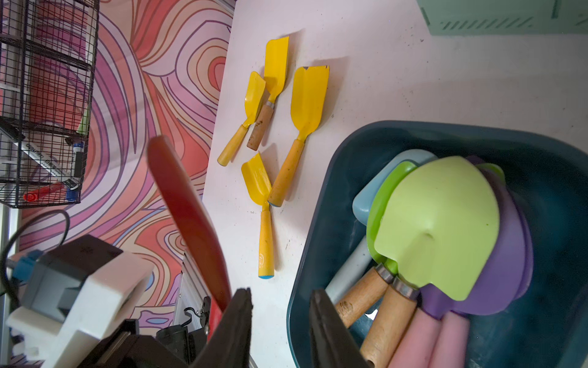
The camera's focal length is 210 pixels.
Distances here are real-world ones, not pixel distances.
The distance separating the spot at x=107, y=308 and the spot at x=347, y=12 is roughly 39 cm.
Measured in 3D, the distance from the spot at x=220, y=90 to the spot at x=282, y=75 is 36 cm.
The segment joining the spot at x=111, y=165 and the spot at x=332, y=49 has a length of 57 cm.
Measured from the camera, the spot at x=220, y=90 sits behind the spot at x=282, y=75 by 29 cm.
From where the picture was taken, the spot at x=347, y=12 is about 29 cm away.
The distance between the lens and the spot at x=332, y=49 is 31 cm.
